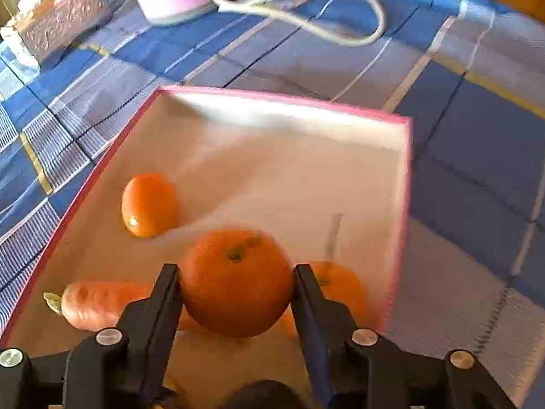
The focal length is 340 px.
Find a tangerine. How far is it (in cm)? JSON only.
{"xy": [235, 276], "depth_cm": 10.0}
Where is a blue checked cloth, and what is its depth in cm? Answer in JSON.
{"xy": [510, 147], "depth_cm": 18.8}
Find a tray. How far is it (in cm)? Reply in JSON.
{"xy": [277, 164], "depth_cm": 22.2}
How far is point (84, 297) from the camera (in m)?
0.16
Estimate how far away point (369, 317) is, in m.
0.14
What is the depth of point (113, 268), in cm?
20.1
